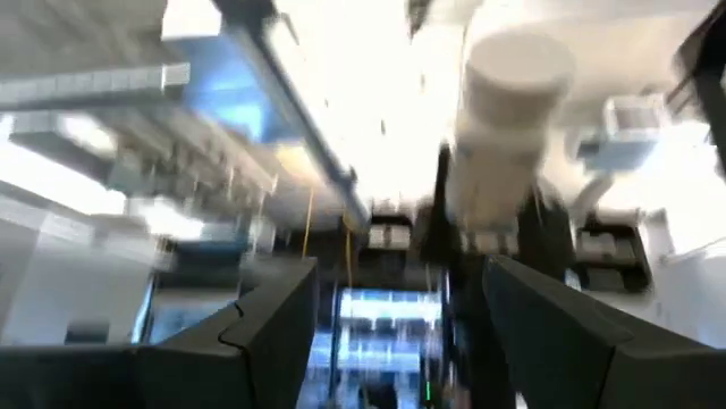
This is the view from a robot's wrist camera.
What distance is the spot at (x=430, y=27) from the camera at? In cm, please. Digits only. 173
Which object has the greater depth, the spot at (x=70, y=302) or the spot at (x=307, y=331)? spot at (x=70, y=302)
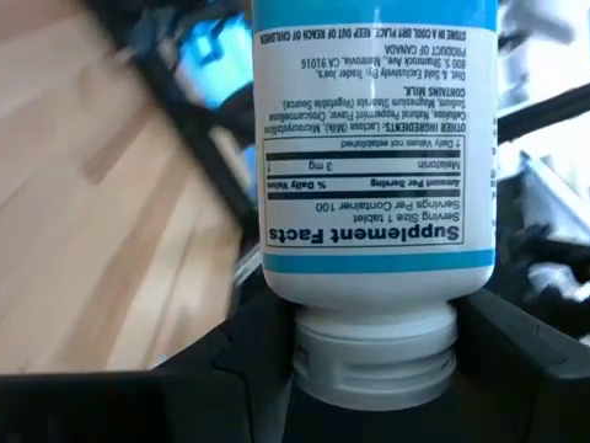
What distance is the spot at (x=130, y=231) from the camera at? In cm, please. Digits only. 42
Which object has the greater depth, the spot at (x=412, y=57) or the spot at (x=0, y=30)? spot at (x=0, y=30)
